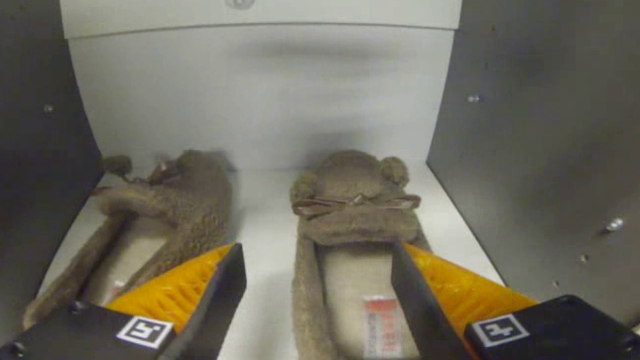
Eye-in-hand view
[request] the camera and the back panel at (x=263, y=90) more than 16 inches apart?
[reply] no
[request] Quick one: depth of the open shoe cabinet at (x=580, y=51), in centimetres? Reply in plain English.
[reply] The open shoe cabinet at (x=580, y=51) sits 10 centimetres from the camera.
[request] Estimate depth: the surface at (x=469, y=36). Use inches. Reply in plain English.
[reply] From the viewpoint of this photo, the surface at (x=469, y=36) is 8 inches away.
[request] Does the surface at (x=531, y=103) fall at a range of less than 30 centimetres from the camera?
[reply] yes
